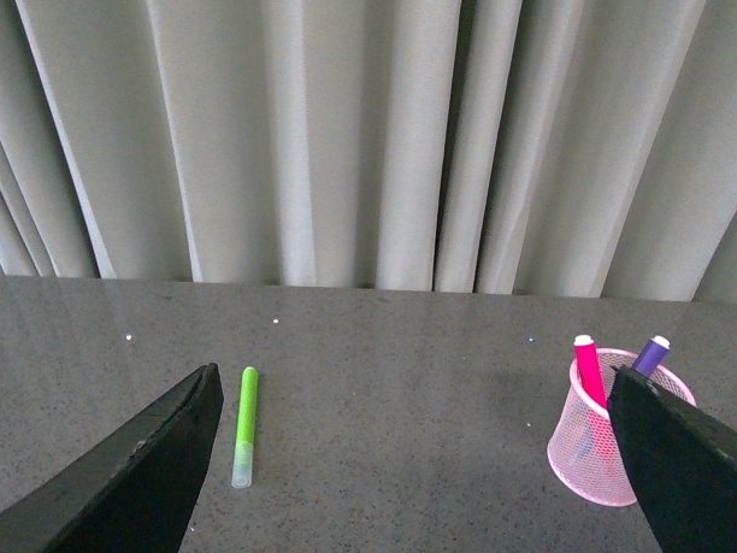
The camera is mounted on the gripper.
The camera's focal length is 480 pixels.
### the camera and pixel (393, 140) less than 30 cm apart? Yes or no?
No

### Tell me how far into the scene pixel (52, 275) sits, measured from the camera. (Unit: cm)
Around 66.0 cm

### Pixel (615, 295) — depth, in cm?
Around 69.8 cm

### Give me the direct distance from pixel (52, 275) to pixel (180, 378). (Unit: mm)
Around 314 mm

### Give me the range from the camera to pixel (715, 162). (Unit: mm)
Around 579 mm

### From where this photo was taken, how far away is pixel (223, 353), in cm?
Around 53.0 cm

